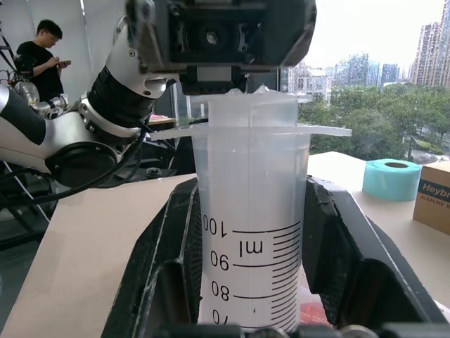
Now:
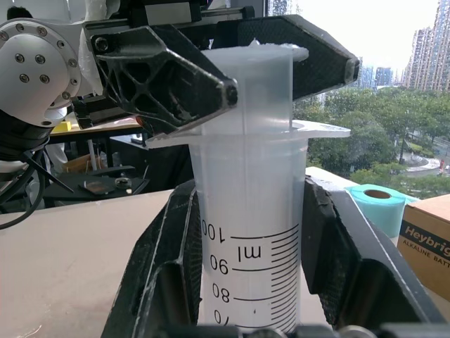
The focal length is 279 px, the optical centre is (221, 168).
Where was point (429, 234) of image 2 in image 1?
[442, 187]
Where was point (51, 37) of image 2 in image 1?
hidden
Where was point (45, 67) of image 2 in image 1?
hidden
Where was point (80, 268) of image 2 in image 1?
hidden
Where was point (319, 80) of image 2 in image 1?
moved
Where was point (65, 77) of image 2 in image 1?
hidden
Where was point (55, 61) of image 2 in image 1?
hidden
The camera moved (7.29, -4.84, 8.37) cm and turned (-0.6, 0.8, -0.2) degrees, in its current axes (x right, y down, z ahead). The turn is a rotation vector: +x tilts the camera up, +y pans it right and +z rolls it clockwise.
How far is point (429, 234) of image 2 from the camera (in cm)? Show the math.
Match in image 1: (442, 187)
Lens distortion: small
Without the rotation = (442, 187) rotated by (0.6, -0.8, 0.2) degrees = (436, 185)
Disparity in y = 185 − 234 = -49 px
Pixels from centre = 185 − 168 = 17 px
Depth = (focal length × move down − pixels from centre × move ahead) / disparity = (279 × (-4.84) − 17 × 8.37) / (-49) = (-1350.36 − 142.29) / (-49) = -1492.65 / (-49) = 30.5 cm
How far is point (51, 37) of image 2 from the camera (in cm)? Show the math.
Match in image 1: hidden, so can't triangulate
Depth ≈ 17.1 cm
